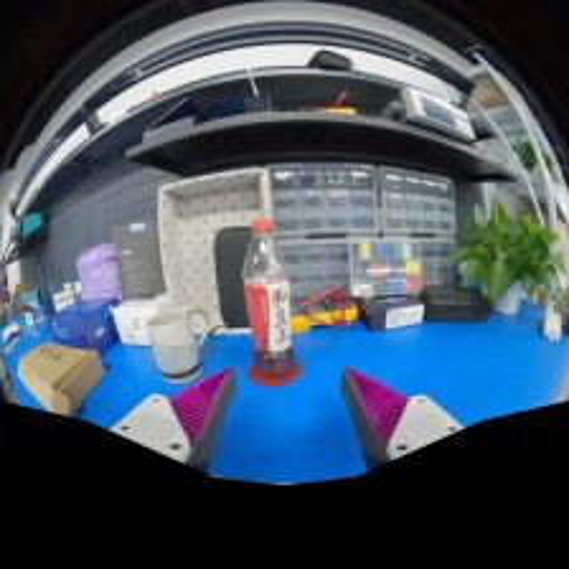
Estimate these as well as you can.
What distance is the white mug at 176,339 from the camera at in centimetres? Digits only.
29.7

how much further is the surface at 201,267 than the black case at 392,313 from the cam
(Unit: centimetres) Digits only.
8.0

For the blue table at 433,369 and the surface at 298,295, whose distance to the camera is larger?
surface at 298,295

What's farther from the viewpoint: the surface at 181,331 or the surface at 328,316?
surface at 328,316

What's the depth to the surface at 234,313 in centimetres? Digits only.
48.0

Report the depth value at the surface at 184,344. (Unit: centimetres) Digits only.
30.7

